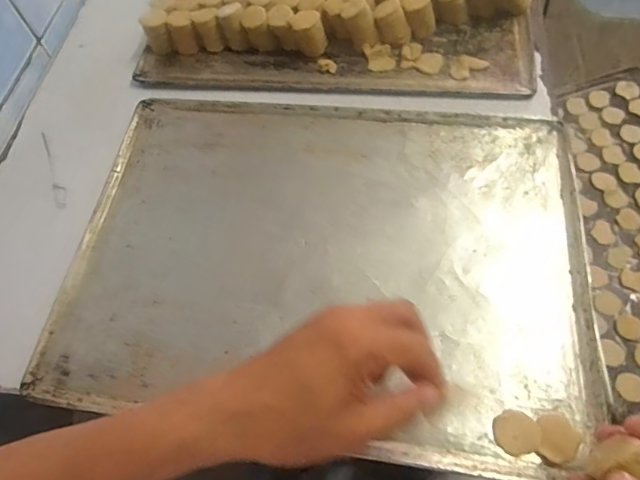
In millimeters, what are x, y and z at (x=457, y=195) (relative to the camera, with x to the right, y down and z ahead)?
(133, -43, 427)

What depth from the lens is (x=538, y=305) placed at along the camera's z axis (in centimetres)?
37.0

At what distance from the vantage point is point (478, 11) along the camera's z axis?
0.507 metres

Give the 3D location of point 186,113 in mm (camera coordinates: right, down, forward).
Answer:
(-150, -141, 486)

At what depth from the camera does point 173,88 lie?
0.510 meters

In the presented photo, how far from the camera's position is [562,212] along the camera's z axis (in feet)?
1.313

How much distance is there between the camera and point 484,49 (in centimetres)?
49.9

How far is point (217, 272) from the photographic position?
1.337 feet

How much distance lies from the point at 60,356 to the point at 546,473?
0.391 meters

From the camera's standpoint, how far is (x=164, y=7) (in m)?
0.535

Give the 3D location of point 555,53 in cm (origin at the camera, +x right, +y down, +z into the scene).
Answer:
(96.0, -75.8, 181.7)

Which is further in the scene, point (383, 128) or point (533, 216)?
point (383, 128)

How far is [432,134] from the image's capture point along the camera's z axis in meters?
0.449

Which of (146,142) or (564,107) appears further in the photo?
(564,107)

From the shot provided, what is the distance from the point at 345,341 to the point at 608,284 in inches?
18.79

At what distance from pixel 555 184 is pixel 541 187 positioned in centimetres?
1.2

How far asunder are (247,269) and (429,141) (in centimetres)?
22.4

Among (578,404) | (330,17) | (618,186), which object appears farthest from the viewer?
(618,186)

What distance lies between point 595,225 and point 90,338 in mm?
632

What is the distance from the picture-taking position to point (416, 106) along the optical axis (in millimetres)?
464

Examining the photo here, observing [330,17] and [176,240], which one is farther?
[330,17]

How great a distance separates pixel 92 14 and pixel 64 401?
524 millimetres

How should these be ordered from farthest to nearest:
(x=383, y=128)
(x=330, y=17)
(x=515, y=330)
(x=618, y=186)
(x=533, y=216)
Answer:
(x=618, y=186), (x=330, y=17), (x=383, y=128), (x=533, y=216), (x=515, y=330)
